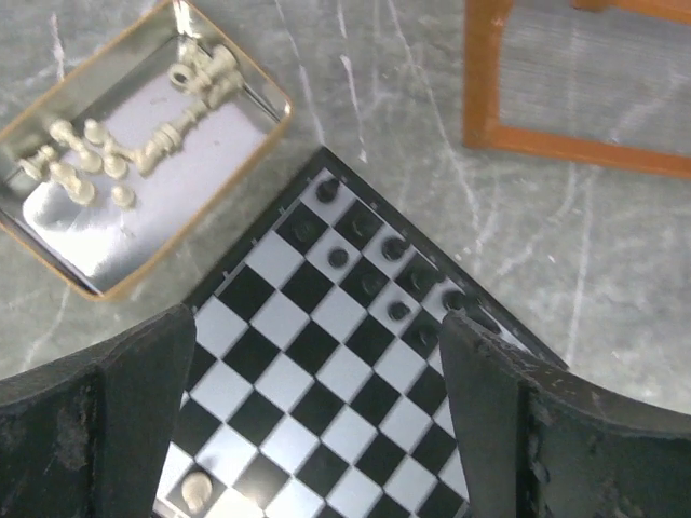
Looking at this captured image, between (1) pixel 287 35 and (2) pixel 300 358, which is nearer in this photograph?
(2) pixel 300 358

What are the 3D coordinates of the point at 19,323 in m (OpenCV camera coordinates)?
(-0.226, 0.045, 0.315)

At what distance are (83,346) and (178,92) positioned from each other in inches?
7.90

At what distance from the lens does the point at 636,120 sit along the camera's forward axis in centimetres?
46.4

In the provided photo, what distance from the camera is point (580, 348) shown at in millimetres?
423

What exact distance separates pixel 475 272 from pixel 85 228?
0.310 metres

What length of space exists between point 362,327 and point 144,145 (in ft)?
0.689

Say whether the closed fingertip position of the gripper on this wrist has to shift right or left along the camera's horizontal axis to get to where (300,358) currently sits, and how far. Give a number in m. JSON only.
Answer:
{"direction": "left", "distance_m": 0.024}

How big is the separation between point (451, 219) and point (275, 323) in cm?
17.5

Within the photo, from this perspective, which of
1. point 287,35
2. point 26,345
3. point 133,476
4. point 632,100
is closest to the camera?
point 133,476

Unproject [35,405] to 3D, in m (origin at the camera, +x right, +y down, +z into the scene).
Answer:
(-0.049, 0.023, 0.071)

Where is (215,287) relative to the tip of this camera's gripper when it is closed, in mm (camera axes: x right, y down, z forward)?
(-84, 2, 186)

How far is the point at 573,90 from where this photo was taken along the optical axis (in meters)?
0.449

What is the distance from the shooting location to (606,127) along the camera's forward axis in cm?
45.4

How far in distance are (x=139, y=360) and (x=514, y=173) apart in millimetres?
389

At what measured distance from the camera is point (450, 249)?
1.315 feet

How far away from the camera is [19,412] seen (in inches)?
2.63

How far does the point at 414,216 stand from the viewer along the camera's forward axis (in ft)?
1.297

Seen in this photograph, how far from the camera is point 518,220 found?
42.0 centimetres

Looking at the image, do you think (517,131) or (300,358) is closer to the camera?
(300,358)

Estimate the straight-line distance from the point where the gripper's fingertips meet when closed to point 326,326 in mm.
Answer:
204

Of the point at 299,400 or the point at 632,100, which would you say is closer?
the point at 299,400

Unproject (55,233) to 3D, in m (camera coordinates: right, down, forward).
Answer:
(-0.205, -0.018, 0.323)

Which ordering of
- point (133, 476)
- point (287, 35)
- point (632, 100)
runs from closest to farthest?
point (133, 476) → point (287, 35) → point (632, 100)

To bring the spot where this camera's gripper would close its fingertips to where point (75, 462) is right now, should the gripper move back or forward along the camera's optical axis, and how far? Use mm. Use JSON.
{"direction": "back", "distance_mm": 71}

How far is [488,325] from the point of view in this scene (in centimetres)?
38.3

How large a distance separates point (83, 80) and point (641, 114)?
0.496 metres
